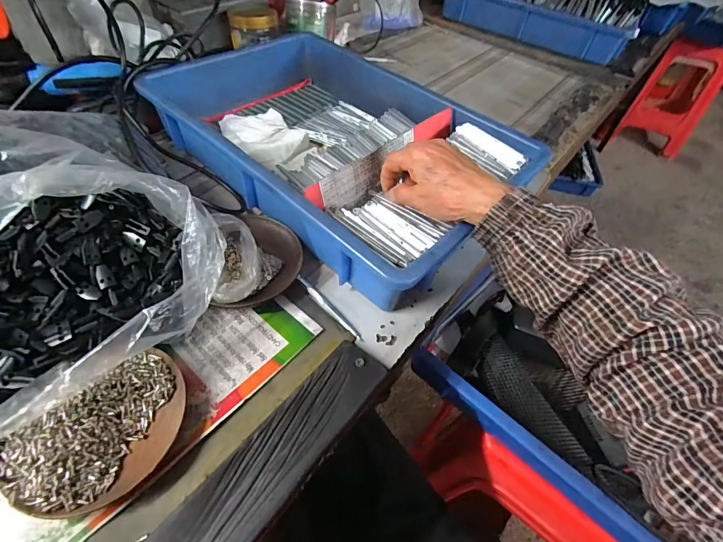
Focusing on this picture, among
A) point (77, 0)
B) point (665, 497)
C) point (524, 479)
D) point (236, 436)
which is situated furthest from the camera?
point (77, 0)

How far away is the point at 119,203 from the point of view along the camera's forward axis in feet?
1.137

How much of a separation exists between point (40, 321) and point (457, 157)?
37.1 centimetres

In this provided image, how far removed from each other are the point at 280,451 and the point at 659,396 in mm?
259

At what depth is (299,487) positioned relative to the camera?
25.7 centimetres

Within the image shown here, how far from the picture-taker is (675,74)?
1837mm

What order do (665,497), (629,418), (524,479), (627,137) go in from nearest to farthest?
(665,497)
(629,418)
(524,479)
(627,137)

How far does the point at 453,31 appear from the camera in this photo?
0.876m

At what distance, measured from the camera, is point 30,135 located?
29.4 centimetres

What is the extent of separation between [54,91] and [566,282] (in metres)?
0.601

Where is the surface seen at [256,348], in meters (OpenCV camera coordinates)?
(-0.092, 0.067, 0.324)

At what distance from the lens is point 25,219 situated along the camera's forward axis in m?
0.322

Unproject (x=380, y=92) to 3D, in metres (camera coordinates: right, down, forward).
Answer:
(0.029, -0.261, 0.543)

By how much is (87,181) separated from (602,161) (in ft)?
7.441

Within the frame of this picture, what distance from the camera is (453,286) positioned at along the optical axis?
390 mm

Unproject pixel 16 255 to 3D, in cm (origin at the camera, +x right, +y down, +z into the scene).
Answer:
(-29.2, -1.3, 31.4)

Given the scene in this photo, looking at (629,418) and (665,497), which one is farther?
(629,418)

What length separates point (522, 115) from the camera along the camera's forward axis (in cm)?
66.4

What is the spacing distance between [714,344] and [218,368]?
1.149ft

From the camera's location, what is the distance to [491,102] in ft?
2.233

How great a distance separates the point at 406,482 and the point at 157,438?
0.865 ft

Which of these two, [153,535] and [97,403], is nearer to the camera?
[153,535]

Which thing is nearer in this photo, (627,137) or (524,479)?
(524,479)
